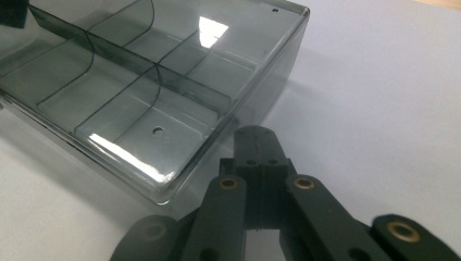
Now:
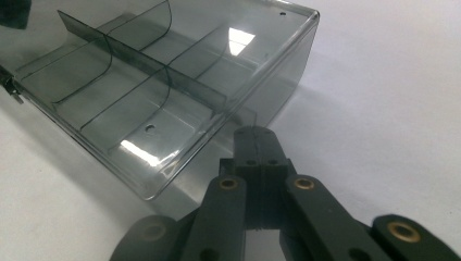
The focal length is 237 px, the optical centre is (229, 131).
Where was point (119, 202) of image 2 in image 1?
moved
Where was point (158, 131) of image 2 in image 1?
moved
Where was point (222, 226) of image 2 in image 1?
on the gripper
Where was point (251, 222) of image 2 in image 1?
on the gripper
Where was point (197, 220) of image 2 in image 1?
on the gripper
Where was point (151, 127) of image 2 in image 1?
moved
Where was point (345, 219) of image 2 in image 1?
on the gripper
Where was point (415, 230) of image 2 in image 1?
on the gripper
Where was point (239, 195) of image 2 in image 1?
on the gripper
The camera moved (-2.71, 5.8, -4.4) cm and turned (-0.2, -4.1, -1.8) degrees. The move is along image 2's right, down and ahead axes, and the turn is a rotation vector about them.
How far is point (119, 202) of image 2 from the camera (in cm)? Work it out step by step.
Match in image 1: it moved, so can't triangulate
Estimated depth ≈ 11.4 cm
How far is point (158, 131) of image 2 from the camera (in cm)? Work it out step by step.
Match in image 1: it moved, so can't triangulate
Estimated depth ≈ 13.7 cm
